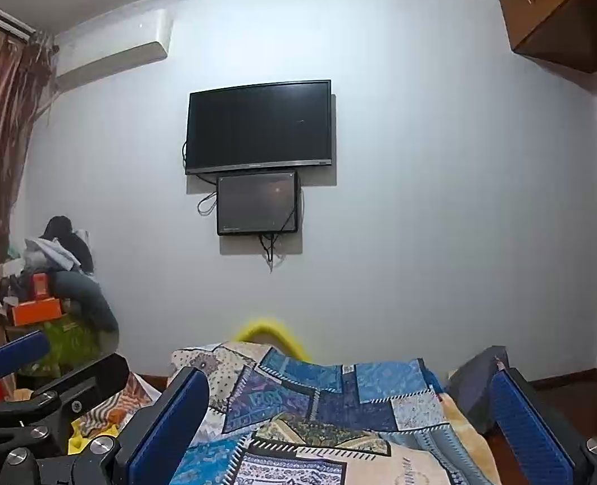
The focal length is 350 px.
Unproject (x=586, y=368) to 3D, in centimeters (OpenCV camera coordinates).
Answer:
(178.9, 76.4, 151.6)

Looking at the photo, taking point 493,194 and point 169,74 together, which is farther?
point 169,74

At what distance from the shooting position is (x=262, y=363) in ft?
3.169

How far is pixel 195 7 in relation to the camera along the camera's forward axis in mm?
1713

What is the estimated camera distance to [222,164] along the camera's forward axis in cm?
162.7

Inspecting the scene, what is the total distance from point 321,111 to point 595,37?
1.557 metres

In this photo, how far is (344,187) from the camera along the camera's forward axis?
1.643 metres

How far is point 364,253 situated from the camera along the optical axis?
1.638 meters

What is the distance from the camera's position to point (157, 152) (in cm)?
174.3

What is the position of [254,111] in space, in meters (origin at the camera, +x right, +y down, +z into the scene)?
(-0.227, -0.638, 1.607)

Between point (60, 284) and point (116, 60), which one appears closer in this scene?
point (60, 284)

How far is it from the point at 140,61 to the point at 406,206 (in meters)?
1.772

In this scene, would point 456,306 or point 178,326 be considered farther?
point 178,326

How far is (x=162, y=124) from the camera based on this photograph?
1.739 metres

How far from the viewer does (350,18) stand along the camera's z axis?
5.328 ft

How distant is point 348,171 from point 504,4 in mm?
1500

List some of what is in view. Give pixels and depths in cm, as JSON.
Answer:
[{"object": "TV", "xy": [259, 127], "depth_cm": 160.6}]

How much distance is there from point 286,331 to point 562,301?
1559 mm
